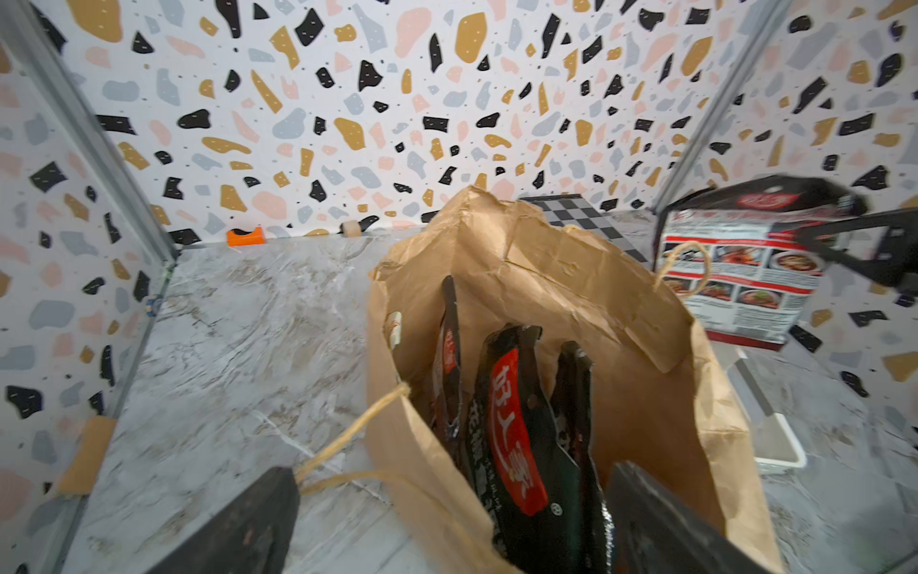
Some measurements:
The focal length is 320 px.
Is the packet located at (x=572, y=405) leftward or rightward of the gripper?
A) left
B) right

B

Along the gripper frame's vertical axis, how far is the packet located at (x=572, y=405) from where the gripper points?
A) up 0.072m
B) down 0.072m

B

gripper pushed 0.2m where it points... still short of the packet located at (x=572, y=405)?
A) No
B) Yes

A

